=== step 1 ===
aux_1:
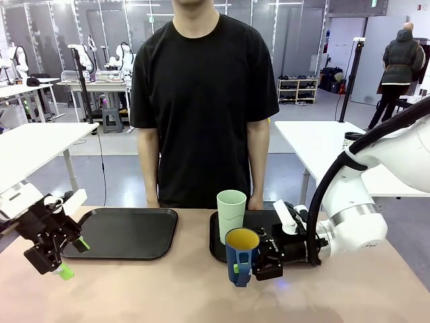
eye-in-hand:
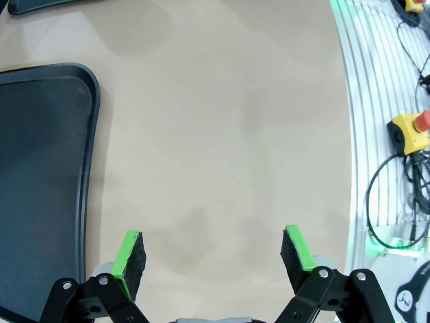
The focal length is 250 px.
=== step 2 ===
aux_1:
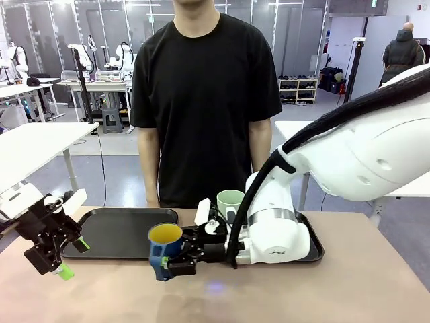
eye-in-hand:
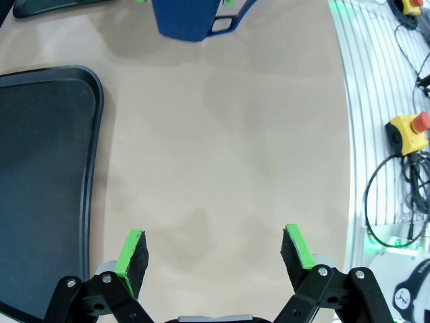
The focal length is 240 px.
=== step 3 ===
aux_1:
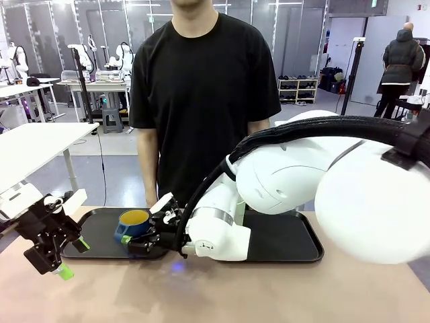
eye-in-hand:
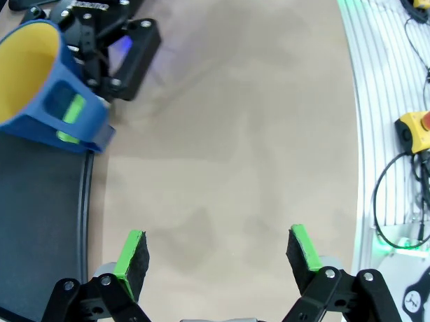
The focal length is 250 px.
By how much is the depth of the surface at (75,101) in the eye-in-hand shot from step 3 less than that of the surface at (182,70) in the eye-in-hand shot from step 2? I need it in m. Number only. 0.147
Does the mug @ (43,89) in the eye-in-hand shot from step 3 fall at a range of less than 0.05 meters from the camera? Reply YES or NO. NO
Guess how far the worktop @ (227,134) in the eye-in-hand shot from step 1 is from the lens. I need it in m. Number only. 0.274
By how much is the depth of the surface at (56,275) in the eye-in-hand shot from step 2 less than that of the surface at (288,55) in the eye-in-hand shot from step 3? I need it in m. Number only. 0.066
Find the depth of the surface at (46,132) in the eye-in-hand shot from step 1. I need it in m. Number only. 0.254
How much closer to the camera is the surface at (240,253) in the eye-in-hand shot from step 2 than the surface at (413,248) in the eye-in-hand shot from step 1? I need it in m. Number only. 0.101
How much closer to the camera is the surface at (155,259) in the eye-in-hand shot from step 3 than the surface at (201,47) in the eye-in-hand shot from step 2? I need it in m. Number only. 0.043
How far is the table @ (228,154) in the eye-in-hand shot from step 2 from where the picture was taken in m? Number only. 0.270
